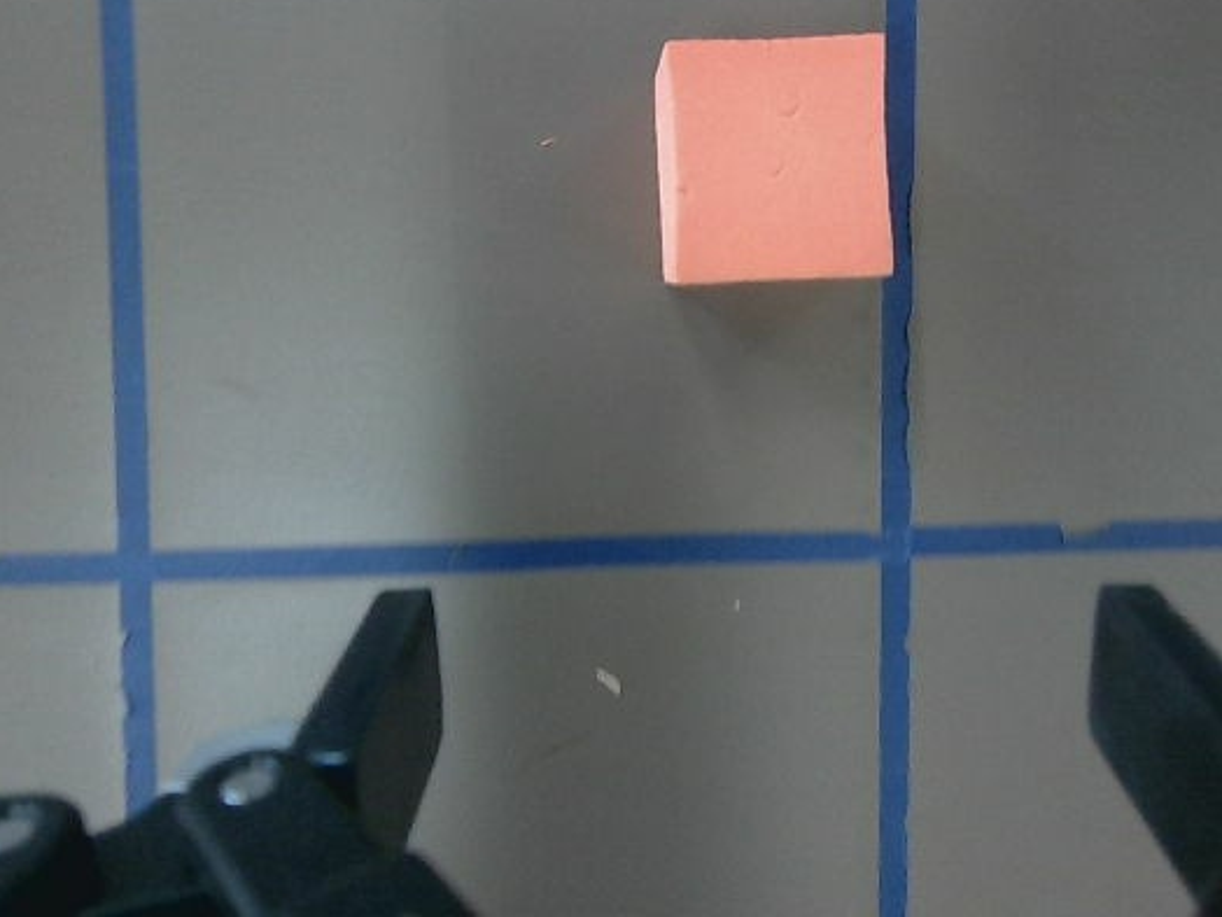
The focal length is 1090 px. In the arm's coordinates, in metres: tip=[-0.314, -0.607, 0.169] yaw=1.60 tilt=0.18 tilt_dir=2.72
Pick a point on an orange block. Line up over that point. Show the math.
Orange block: at (766, 122)
Where the gripper would land: (687, 448)
Offset right in the image ≈ 0.020 m
Offset up in the image ≈ 0.093 m
Image right, in the arm's axes = (cos(yaw), sin(yaw)) = (cos(1.60), sin(1.60)) = (-0.029, 1.000)
Image up, in the arm's axes = (-sin(yaw), cos(yaw)) = (-1.000, -0.029)
Move = offset right × image right + offset up × image up = 0.020 × (-0.029, 1.000) + 0.093 × (-1.000, -0.029) = (-0.094, 0.017) m
Goal = tip + move = (-0.314, -0.607) + (-0.094, 0.017) = (-0.408, -0.590) m
Length of the move = √((-0.094)² + 0.017²) = 0.096 m
Lined up to begin with (within 0.02 m)? 0.096 ≥ 0.02, so no
